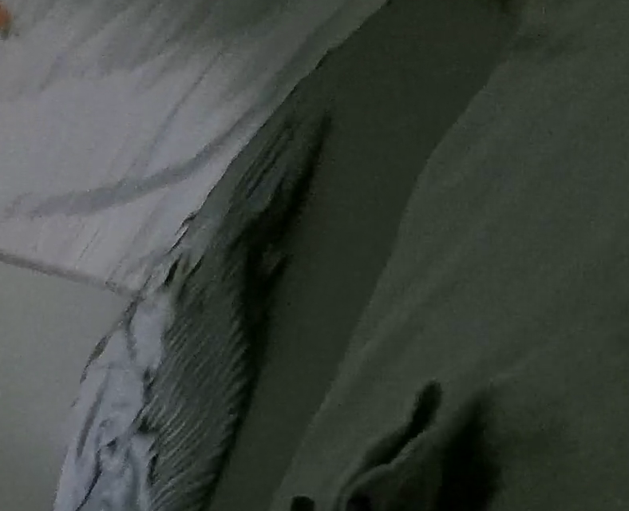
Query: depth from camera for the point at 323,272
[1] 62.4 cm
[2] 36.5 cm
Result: [2] 36.5 cm
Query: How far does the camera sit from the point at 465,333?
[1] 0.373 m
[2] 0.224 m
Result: [2] 0.224 m
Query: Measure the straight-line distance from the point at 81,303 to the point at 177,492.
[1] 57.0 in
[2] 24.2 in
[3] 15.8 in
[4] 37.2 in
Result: [3] 15.8 in
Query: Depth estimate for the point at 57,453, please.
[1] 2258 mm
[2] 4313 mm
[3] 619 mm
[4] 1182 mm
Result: [3] 619 mm
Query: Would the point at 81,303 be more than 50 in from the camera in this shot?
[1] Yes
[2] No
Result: [2] No
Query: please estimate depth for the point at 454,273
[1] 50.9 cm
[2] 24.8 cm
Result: [2] 24.8 cm
